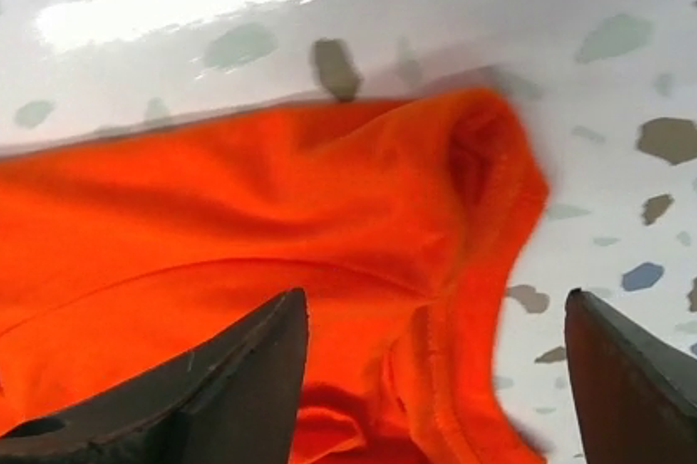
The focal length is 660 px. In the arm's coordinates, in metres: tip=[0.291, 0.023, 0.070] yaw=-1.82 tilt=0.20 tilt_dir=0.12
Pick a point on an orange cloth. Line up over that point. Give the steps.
Orange cloth: pixel (61, 272)
Where the gripper would land: (448, 181)
Error right in the image ≈ -0.135 m
Error up in the image ≈ -0.048 m
Image right, in the arm's axes = (cos(yaw), sin(yaw)) = (cos(-1.82), sin(-1.82)) = (-0.247, -0.969)
Image up, in the arm's axes = (-sin(yaw), cos(yaw)) = (0.969, -0.247)
Move = error right × image right + error up × image up = -0.135 × (-0.247, -0.969) + (-0.048) × (0.969, -0.247) = (-0.013, 0.143) m
Target = tip + move = (0.291, 0.023) + (-0.013, 0.143) = (0.278, 0.166) m
Distance to move = √((-0.013)² + 0.143²) = 0.144 m
Lined up already (within 0.02 m)? 0.144 ≥ 0.02, so no
